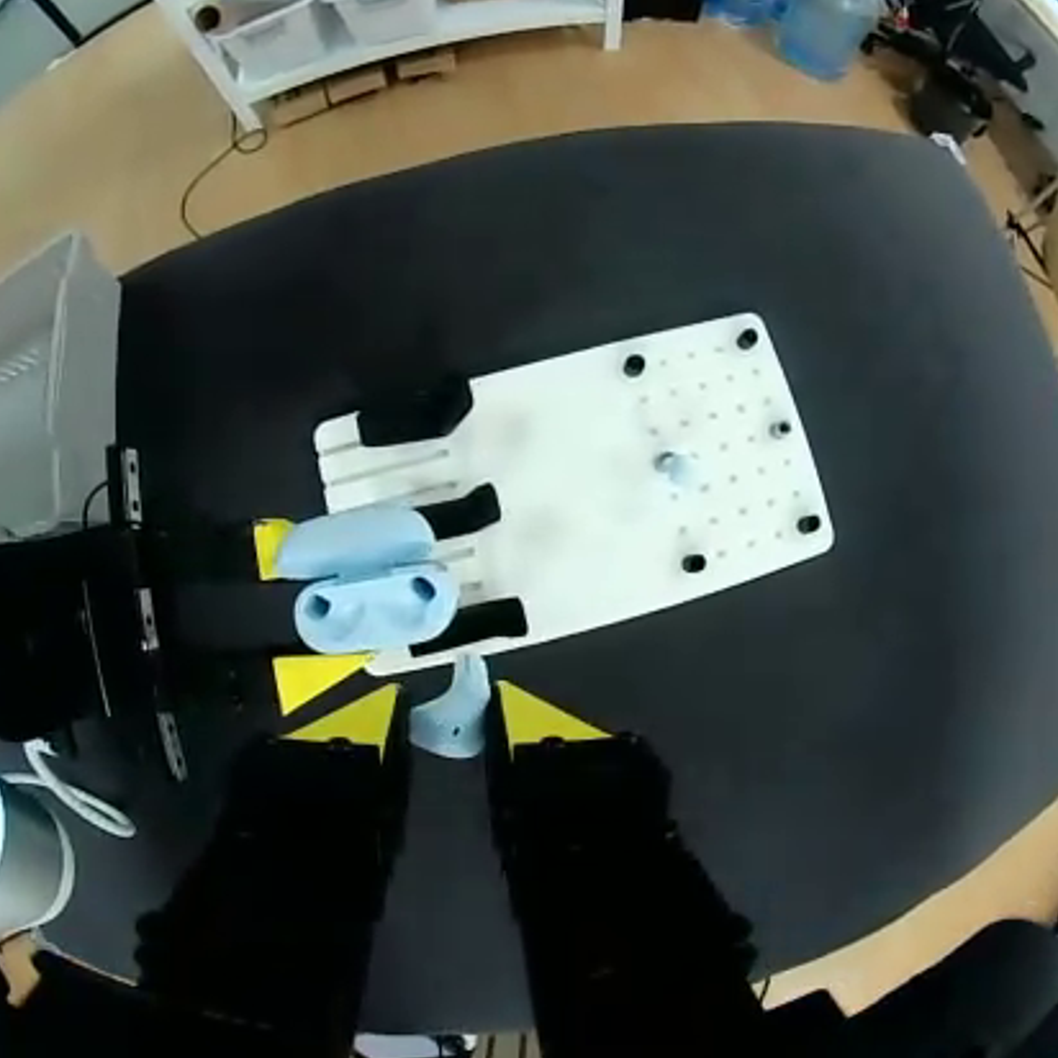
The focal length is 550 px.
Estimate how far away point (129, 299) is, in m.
0.380
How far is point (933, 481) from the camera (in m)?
0.273
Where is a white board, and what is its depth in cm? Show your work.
Position in the image: (597, 535)
Edge pixels: (536, 363), (611, 623)
Apparent size = √((611 - 536)² + (623 - 363)²) = 271 px
Real size ≈ 15.7 cm
Distance = focal length · real size / apparent size = 550 · 15.7 / 271 = 31.9 cm
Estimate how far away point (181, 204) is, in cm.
132.1
